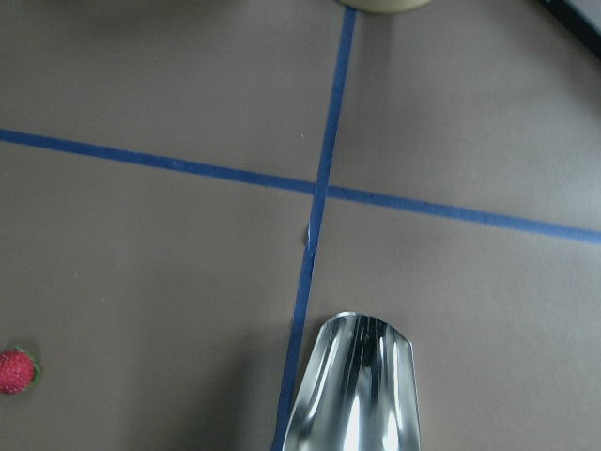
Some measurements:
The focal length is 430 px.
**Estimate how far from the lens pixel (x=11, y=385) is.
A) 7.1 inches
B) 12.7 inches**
B) 12.7 inches

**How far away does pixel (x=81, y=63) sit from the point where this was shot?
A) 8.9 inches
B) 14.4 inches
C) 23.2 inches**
B) 14.4 inches

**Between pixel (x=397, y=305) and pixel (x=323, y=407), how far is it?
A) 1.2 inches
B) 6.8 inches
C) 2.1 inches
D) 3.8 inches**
D) 3.8 inches

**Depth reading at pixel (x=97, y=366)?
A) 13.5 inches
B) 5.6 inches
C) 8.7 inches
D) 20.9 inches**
A) 13.5 inches

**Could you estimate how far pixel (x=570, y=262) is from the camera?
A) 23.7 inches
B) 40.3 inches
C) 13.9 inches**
C) 13.9 inches

